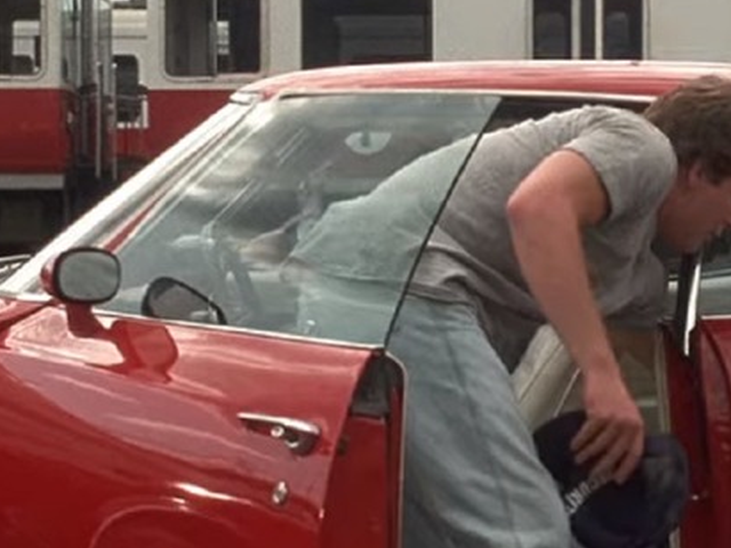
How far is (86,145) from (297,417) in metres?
14.2

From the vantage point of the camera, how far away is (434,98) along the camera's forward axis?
4137mm

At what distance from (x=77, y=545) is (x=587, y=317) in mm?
983

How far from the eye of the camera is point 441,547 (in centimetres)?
379

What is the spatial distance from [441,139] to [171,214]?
565 millimetres

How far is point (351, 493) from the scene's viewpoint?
11.6 feet

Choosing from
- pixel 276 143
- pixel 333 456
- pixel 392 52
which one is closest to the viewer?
pixel 333 456

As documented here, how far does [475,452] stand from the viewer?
3.69m

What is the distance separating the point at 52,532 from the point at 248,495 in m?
0.37

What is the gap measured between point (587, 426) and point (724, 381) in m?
0.41

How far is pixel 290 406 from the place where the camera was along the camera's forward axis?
3.54 meters

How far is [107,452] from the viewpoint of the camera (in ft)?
11.6

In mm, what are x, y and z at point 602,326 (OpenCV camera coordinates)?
(426, 94, 3626)

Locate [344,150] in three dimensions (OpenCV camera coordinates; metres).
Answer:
(-0.04, -0.25, 4.14)

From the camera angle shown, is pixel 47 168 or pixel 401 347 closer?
pixel 401 347

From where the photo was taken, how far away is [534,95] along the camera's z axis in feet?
13.5

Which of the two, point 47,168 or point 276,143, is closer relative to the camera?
point 276,143

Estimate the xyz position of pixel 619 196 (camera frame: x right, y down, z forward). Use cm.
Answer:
(46, -14, 365)

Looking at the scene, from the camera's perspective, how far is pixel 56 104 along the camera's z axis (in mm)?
16682

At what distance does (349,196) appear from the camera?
4001 millimetres

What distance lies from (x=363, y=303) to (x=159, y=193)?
0.65m

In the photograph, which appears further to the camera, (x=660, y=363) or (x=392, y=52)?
(x=392, y=52)

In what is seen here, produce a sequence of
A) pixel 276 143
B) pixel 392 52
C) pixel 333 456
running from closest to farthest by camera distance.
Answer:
1. pixel 333 456
2. pixel 276 143
3. pixel 392 52
